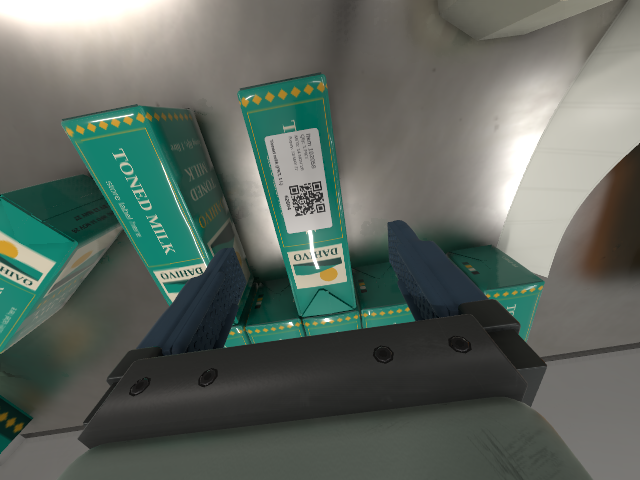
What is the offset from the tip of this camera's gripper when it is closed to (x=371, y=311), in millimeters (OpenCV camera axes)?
(57, 64, 92)

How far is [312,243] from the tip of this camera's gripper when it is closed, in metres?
0.054

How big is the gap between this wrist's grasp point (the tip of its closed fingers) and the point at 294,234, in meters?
0.055

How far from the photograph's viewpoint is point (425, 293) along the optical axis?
0.089 meters

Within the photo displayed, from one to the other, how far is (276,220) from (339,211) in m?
0.052

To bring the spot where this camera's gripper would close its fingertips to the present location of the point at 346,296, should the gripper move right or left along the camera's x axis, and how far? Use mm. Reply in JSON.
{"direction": "right", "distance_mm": 31}

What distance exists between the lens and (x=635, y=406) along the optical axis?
4.216ft

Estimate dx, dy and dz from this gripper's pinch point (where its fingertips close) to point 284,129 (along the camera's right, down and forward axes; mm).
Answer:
(-20, -85, 13)

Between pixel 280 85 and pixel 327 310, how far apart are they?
194 millimetres

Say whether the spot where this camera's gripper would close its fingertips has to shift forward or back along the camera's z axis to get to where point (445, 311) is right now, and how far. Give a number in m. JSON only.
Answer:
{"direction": "back", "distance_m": 0.074}

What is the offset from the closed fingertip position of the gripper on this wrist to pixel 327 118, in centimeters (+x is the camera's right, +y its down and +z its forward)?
(1.0, -9.2, 1.2)

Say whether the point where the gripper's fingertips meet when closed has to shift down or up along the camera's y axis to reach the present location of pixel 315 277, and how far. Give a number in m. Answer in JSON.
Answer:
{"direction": "down", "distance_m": 0.026}

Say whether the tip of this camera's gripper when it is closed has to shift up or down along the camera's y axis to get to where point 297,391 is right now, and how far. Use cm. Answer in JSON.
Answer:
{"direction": "down", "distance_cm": 2.4}

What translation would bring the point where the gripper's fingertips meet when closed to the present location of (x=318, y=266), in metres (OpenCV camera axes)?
(0.003, 0.015, 0.065)

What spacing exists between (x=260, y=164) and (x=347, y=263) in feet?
0.366

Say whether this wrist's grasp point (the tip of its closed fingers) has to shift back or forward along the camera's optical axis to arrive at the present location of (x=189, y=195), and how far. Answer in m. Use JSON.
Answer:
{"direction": "forward", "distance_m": 0.044}

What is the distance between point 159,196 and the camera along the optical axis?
0.609ft

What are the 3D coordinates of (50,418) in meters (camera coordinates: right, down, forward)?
(-0.505, 0.334, 0.450)

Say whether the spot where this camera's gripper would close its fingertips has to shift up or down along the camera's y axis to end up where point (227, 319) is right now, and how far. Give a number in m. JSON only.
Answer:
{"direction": "down", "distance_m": 0.033}

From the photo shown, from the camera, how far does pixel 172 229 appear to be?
19.8 centimetres
